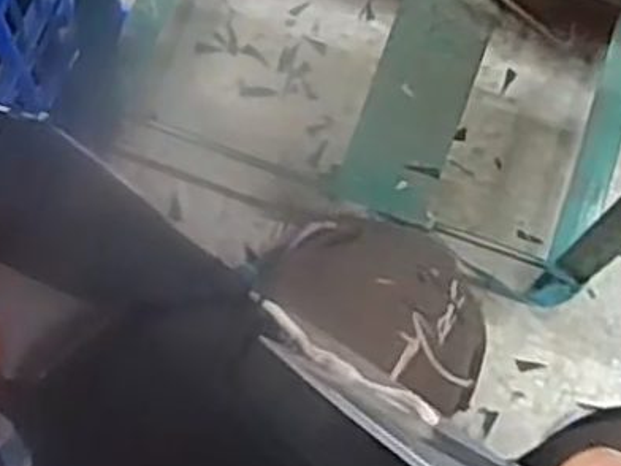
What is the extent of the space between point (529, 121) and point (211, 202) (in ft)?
1.142

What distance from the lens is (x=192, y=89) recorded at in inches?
42.67

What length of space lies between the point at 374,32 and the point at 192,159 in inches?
9.46

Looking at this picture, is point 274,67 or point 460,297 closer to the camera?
point 460,297

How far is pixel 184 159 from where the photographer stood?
3.538ft

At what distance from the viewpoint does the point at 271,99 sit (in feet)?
3.573

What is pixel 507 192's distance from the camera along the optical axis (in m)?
1.088

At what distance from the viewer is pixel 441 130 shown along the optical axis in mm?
991

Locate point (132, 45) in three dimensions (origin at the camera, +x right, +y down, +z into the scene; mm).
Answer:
(-188, -199, 1052)

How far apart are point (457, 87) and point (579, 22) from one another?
202 millimetres

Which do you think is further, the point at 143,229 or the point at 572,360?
the point at 572,360

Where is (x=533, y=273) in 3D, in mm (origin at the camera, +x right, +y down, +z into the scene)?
(223, 39, 1064)

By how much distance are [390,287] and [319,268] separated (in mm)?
42

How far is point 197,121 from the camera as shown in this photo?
1087 mm

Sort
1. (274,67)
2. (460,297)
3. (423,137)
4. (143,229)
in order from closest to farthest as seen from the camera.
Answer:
(143,229)
(460,297)
(423,137)
(274,67)

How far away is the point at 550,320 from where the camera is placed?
3.477 feet

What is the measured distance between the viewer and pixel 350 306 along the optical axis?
0.537m

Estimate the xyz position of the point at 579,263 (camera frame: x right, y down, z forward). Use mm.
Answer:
(234, 25, 928)

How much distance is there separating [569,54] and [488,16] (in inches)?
6.69

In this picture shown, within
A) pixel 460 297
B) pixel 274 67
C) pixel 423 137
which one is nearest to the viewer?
pixel 460 297

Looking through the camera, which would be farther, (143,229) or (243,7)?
(243,7)

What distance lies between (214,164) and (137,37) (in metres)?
0.159

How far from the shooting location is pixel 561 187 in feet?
3.568
